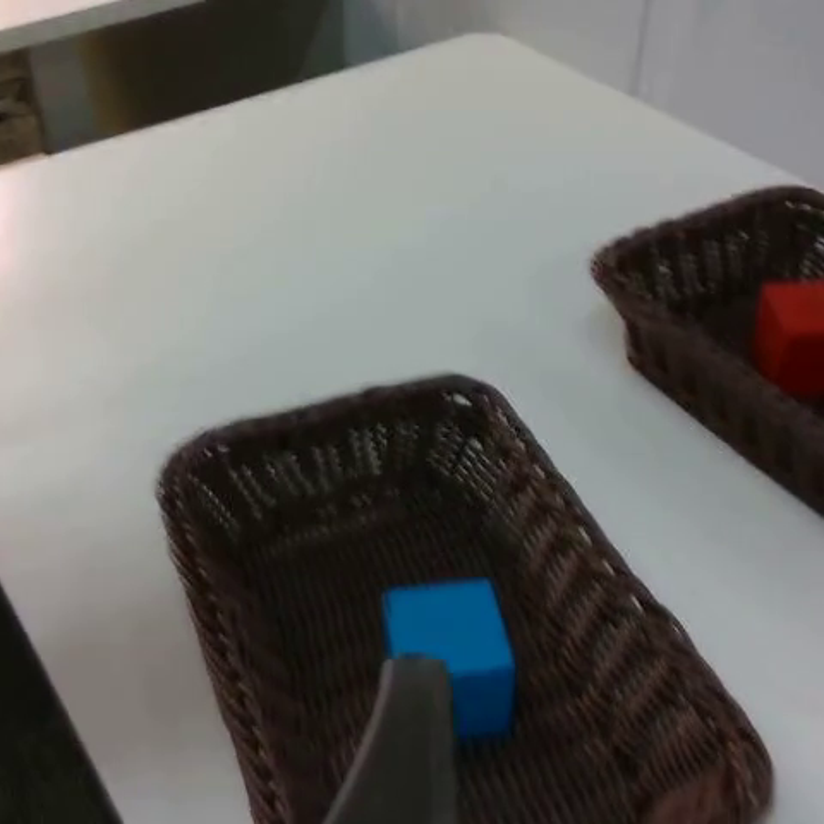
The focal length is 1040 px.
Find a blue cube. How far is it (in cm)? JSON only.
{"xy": [448, 622], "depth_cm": 46.1}
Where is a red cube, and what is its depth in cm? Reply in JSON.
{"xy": [814, 327], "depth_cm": 60.0}
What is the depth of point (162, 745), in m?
0.488
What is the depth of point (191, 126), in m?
0.971
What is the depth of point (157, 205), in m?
0.865
